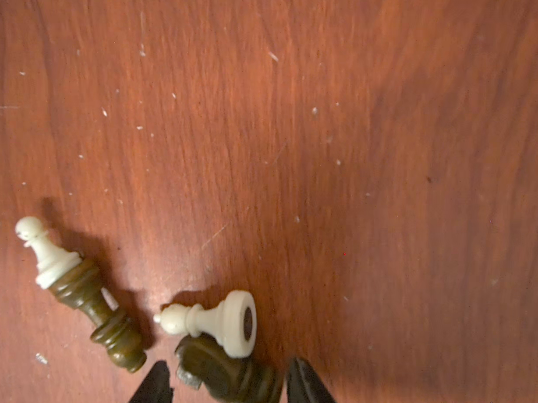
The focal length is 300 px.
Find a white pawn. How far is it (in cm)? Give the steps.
Position in the image: (45, 243)
Endpoints: (20, 219), (63, 275)
Size in the image = √((63 − 20)² + (275 − 219)²) = 71 px
Physical size ≈ 2.5 cm
Distance = focal length × physical size / size in the image = 300 × 2.5 / 71 = 10.6 cm
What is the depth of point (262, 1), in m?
0.088
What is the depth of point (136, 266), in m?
0.110
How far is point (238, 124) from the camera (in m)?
0.096
